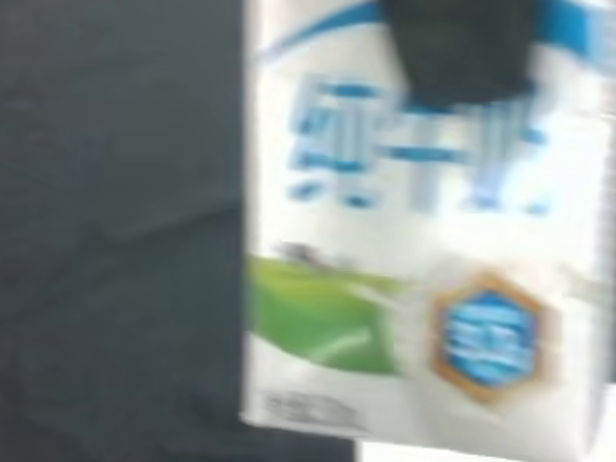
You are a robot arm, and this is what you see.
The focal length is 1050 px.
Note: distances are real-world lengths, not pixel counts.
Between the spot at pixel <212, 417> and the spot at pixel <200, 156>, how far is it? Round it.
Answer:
Around 14 cm
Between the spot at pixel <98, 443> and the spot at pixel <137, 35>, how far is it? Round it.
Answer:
Around 23 cm
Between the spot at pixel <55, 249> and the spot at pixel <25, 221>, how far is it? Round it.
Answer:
Around 2 cm
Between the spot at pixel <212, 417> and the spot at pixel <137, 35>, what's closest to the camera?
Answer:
The spot at pixel <212, 417>
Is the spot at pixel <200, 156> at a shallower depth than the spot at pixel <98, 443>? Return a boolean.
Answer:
False
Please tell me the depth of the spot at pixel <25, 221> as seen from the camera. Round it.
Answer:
Around 49 cm
